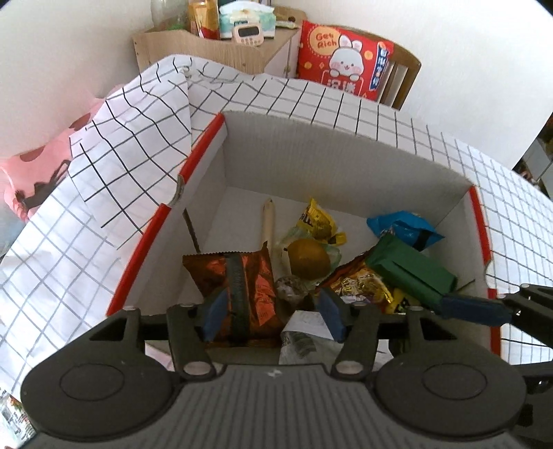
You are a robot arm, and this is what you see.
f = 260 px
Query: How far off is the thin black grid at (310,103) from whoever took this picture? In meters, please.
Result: 0.44m
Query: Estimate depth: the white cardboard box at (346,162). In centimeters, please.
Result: 26cm
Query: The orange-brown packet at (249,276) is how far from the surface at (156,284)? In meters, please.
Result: 0.08m
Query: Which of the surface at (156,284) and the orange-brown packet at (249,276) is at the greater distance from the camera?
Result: The orange-brown packet at (249,276)
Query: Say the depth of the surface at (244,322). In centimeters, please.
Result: 20cm
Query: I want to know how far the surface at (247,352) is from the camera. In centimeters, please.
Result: 21cm
